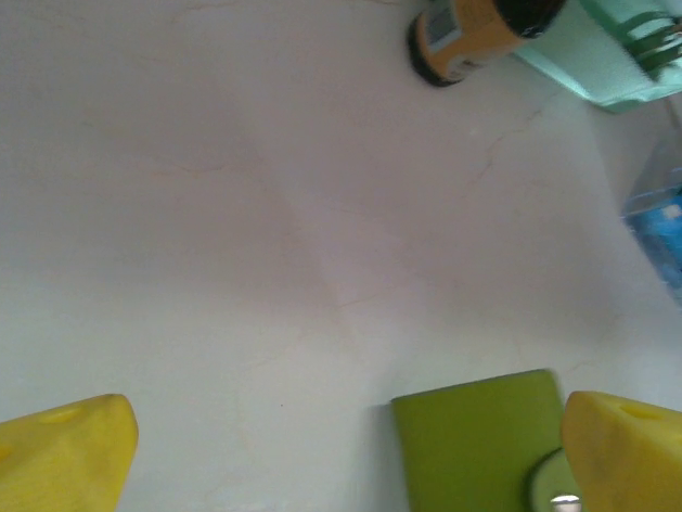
Of the pair point (608, 215) and point (433, 195), the one farther out is point (608, 215).
In the comparison between point (292, 315) and point (90, 222), the closer to the camera is point (90, 222).
By my estimate, point (543, 442) is 17.7 centimeters from the camera.
